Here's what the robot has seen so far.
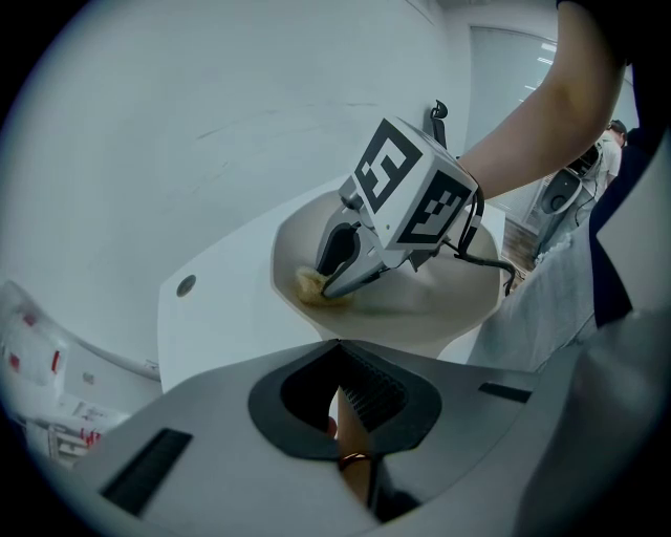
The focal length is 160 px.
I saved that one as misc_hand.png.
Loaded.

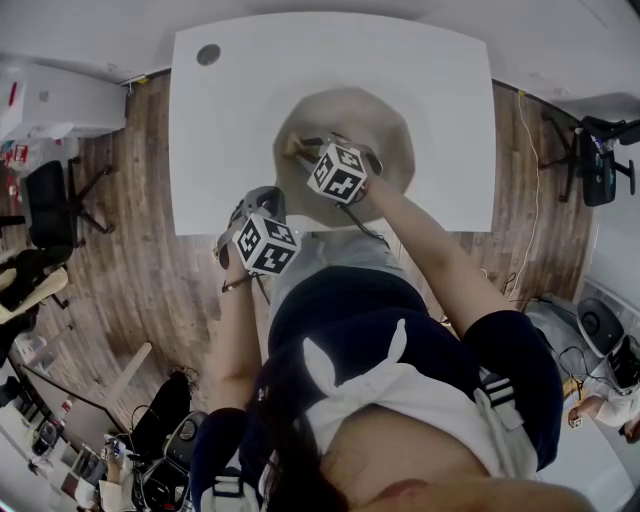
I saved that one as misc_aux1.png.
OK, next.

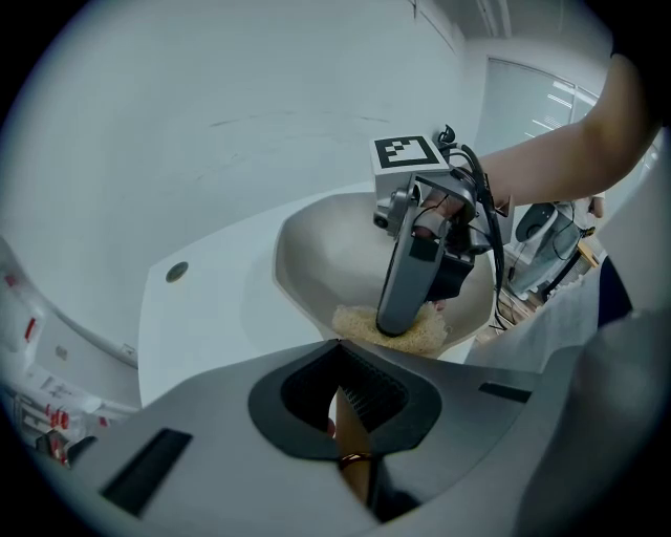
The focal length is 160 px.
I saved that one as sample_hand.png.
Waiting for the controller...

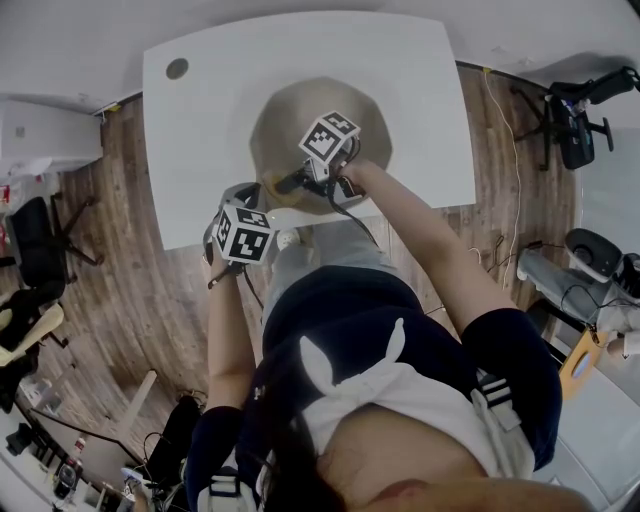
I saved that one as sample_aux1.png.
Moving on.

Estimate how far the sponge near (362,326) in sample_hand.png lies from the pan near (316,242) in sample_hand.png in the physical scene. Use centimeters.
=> From the pan near (316,242) in sample_hand.png to the sponge near (362,326) in sample_hand.png it is 20.0 cm.
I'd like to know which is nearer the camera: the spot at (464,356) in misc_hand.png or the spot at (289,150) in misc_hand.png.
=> Of the spot at (464,356) in misc_hand.png and the spot at (289,150) in misc_hand.png, the camera is closer to the spot at (464,356) in misc_hand.png.
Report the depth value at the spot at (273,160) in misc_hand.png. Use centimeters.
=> Measured from the camera, the spot at (273,160) in misc_hand.png is 57.8 cm away.
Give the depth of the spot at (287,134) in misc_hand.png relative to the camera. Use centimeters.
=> Measured from the camera, the spot at (287,134) in misc_hand.png is 55.1 cm away.
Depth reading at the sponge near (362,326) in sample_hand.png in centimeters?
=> From where the picture was taken, the sponge near (362,326) in sample_hand.png is about 12.5 cm away.
